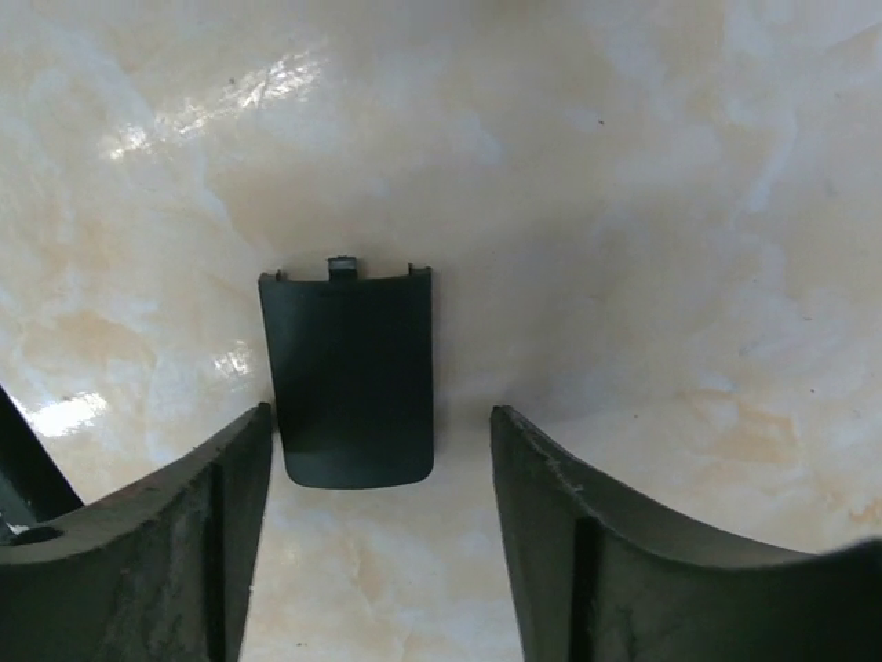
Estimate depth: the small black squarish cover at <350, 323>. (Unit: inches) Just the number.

5.3

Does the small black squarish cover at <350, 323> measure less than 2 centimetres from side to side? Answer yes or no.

no

